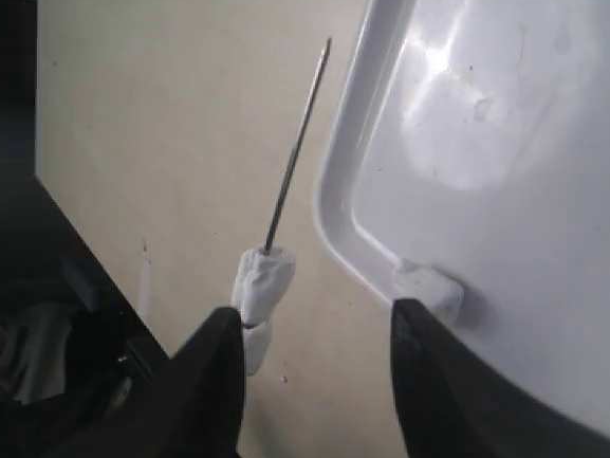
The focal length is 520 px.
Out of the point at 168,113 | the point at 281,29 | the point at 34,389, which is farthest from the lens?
the point at 34,389

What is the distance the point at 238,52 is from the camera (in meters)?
0.319

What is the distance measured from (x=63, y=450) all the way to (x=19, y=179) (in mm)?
1170

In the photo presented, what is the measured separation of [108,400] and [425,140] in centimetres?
35.0

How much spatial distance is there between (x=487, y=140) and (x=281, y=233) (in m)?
0.140

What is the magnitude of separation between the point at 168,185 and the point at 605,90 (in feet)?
1.061

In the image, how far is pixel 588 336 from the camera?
173mm

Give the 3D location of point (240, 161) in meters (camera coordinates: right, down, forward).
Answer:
(-0.041, -0.043, 0.328)

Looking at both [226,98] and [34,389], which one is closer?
[226,98]

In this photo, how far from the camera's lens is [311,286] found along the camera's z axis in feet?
0.936

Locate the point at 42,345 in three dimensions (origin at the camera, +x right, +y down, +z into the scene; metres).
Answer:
(-0.495, 0.218, 1.011)

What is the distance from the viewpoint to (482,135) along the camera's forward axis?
194 mm

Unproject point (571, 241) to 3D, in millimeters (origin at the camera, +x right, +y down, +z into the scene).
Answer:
(88, 4, 174)

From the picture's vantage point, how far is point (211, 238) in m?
0.367

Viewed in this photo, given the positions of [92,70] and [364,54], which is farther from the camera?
[92,70]

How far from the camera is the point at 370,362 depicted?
0.840 feet

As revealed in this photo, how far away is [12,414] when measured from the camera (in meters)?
0.389

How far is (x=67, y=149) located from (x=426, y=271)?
1.755 feet

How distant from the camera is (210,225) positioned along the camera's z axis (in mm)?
366

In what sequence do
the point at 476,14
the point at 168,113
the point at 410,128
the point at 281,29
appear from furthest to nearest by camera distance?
the point at 168,113, the point at 281,29, the point at 410,128, the point at 476,14

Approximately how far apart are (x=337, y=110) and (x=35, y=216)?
103.8 cm

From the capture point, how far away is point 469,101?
197 millimetres

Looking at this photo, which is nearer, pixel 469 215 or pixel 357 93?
pixel 469 215
